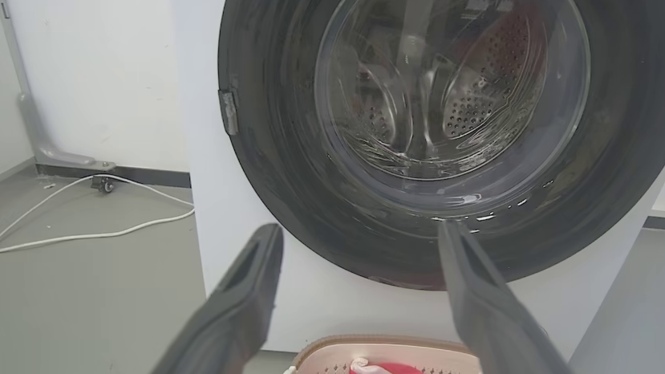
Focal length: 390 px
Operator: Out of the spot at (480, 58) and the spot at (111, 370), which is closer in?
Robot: The spot at (480, 58) is the nearer one.
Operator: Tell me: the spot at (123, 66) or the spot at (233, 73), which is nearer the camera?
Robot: The nearer one is the spot at (233, 73).
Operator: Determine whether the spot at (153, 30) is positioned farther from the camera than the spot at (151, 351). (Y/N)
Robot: Y
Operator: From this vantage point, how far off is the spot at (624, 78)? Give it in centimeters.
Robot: About 37.5 cm from the camera.
